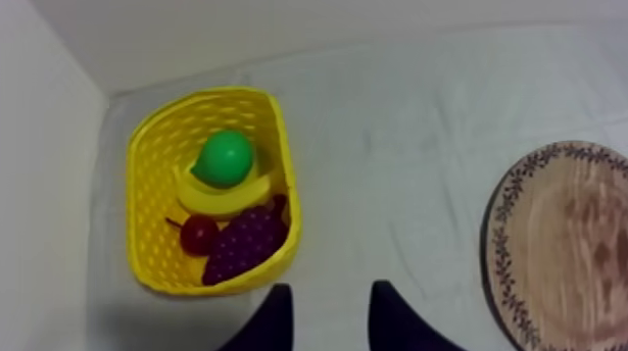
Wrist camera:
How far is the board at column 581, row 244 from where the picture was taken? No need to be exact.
42 centimetres

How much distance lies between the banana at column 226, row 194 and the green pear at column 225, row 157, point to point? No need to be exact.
4 centimetres

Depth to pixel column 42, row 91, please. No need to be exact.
45 centimetres

